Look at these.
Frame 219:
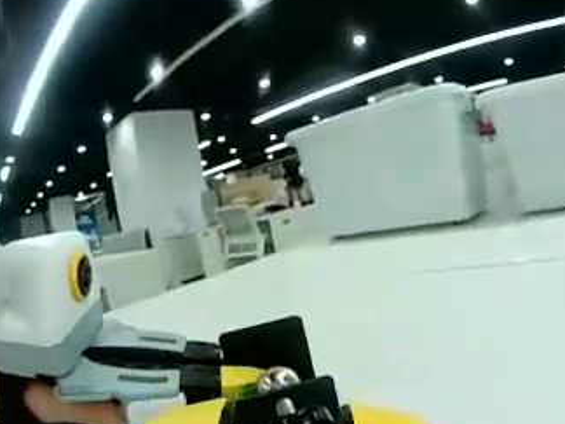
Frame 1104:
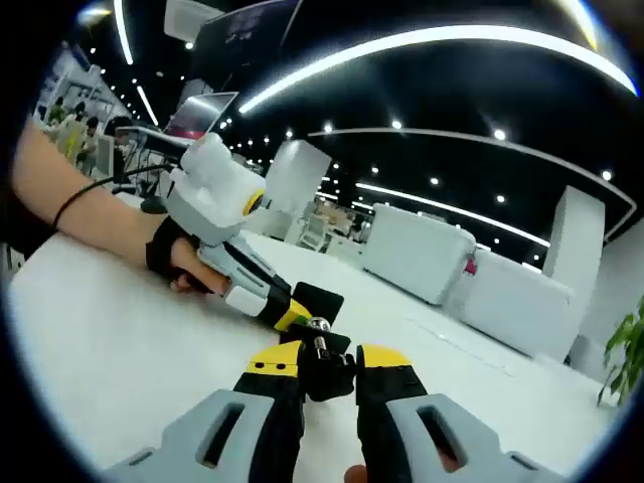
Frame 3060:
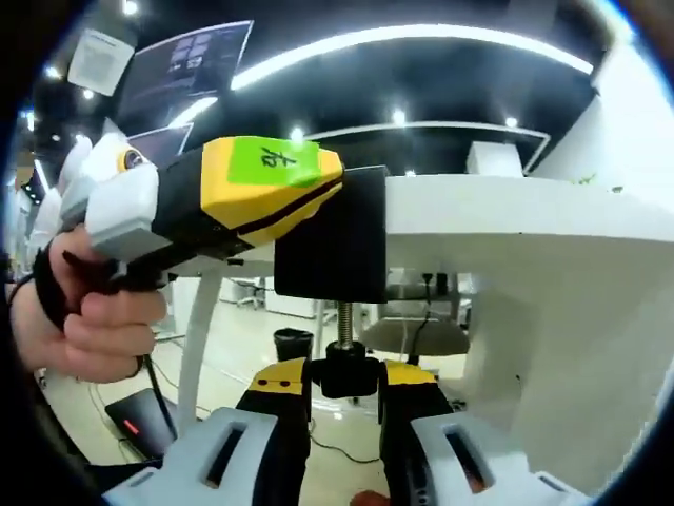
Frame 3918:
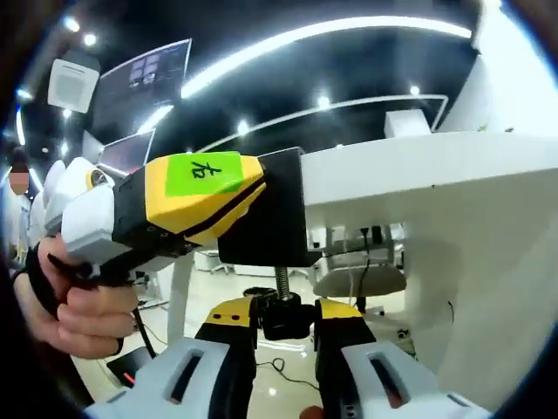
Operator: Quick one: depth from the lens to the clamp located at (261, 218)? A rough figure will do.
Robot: 8 centimetres
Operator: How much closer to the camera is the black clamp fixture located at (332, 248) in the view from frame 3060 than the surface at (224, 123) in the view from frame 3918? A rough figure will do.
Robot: 305 centimetres
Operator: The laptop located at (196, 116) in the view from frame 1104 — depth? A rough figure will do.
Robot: 56 centimetres
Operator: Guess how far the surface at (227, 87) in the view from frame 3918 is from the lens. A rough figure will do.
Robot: 230 centimetres
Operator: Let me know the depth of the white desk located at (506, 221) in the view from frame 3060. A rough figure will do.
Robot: 7 centimetres
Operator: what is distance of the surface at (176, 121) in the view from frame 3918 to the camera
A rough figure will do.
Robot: 279 centimetres
